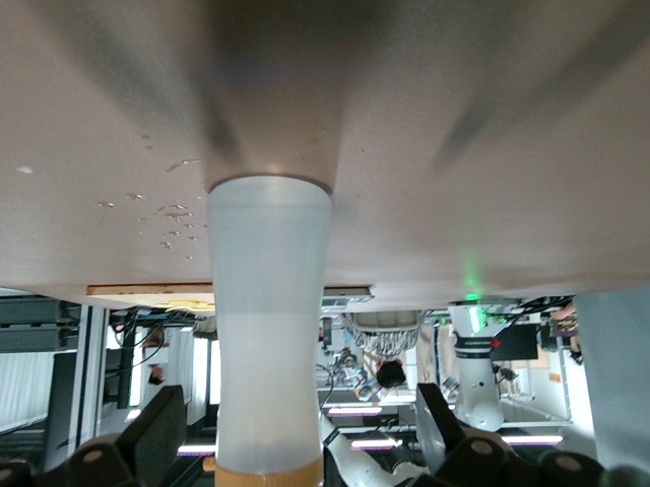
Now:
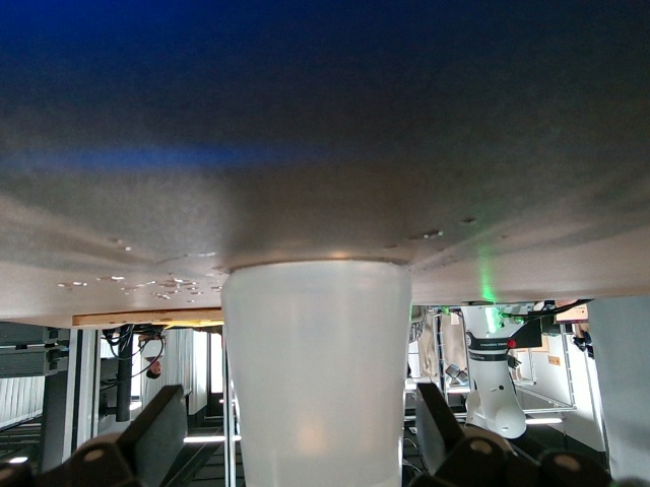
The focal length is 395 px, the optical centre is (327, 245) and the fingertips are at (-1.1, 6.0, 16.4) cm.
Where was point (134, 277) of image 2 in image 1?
[151, 198]
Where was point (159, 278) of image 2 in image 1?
[166, 201]
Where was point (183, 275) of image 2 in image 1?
[182, 196]
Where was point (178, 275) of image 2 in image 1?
[178, 195]
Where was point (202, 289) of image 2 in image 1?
[197, 229]
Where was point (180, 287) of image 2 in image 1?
[180, 222]
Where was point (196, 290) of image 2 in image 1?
[192, 231]
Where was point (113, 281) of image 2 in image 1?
[135, 202]
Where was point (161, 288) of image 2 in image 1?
[167, 223]
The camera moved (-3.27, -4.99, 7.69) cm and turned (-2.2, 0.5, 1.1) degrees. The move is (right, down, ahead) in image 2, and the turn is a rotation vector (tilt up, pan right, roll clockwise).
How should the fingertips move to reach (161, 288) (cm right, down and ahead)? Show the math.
Same point in image 1: (167, 223)
Lens distortion: small
Corrected for the turn = (167, 223) rotated by (2.2, -0.5, -1.1) degrees = (162, 211)
Shift in y = 211 - 288 = -77 px
Pixels from centre = 211 - 245 = -34 px
Depth = (focal length * move down - pixels from centre * move ahead) / shift = (395 * (-4.99) - (-34) * 7.69) / (-77) = (-1971.05 - (-261.46)) / (-77) = -1709.59 / (-77) = 22.2 cm
Right of the camera = (x - centre x) * depth / focal length = (161 - 327) * 22.2 / 395 = -9.3 cm
Down from the camera = (y - centre y) * depth / focal length = (288 - 245) * 22.2 / 395 = 2.4 cm
Offset = (right, down, depth) - fingertips = (-9.3, 2.4, 22.2) - (-1.1, 6.0, 16.4) = (-8.2, -3.6, 5.8) cm
Between the fingers? no
